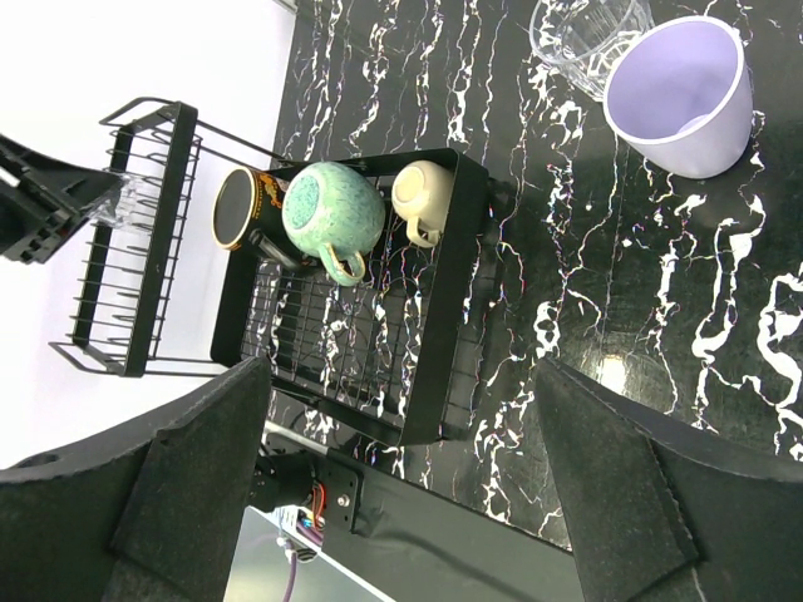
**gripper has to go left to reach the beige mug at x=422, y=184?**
no

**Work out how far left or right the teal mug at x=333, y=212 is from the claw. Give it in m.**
Maybe 0.074 meters to the left.

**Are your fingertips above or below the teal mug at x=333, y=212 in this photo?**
The fingertips appear below the teal mug at x=333, y=212 in the photo.

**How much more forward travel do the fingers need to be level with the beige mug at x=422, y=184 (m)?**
Close to 0.304 meters.

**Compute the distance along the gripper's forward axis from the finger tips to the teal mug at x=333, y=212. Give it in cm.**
Roughly 32.5 centimeters.

